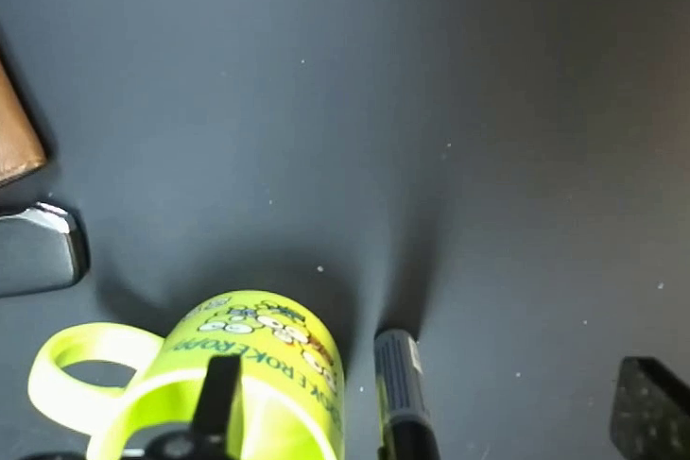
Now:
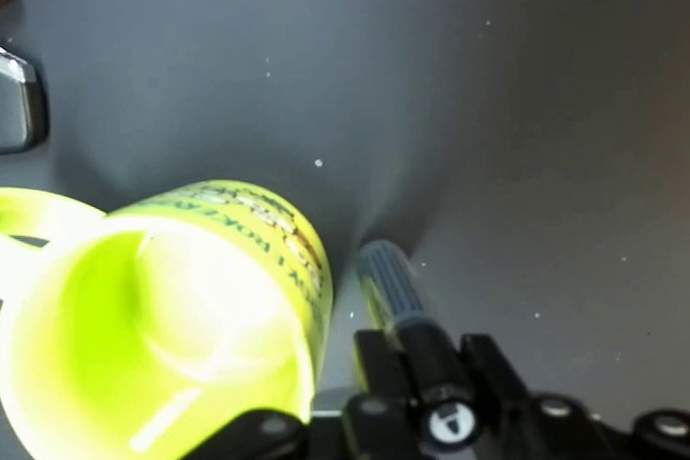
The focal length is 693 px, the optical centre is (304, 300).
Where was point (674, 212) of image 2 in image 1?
[622, 281]
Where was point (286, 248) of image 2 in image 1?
[305, 364]
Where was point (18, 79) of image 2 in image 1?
[62, 231]
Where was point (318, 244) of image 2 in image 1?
[328, 339]
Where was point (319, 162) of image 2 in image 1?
[320, 268]
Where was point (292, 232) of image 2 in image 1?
[307, 341]
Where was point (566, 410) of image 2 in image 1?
on the gripper
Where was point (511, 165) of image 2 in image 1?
[482, 256]
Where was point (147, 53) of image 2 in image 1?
[167, 194]
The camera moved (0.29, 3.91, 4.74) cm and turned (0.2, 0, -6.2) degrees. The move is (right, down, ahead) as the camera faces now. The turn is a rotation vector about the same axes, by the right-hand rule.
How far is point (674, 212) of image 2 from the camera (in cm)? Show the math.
Match in image 1: (622, 281)
Lens distortion: small
Corrected for the turn = (622, 281) rotated by (-0.2, 0, 6.2) degrees = (622, 318)
Parallax in y = 318 - 212 = 106 px
Pixels from centre = 318 - 300 = 18 px
Depth = (focal length * move down - pixels from centre * move ahead) / parallax = (693 * 3.91 - 18 * 4.74) / 106 = (2709.63 - 85.32) / 106 = 2624.31 / 106 = 24.8 cm
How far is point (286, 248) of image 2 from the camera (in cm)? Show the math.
Match in image 1: (305, 364)
Lens distortion: small
Corrected for the turn = (305, 364) rotated by (-0.2, 0, 6.2) degrees = (298, 366)
Parallax in y = 366 - 248 = 118 px
Pixels from centre = 366 - 300 = 66 px
Depth = (focal length * move down - pixels from centre * move ahead) / parallax = (693 * 3.91 - 66 * 4.74) / 118 = (2709.63 - 312.84) / 118 = 2396.79 / 118 = 20.3 cm
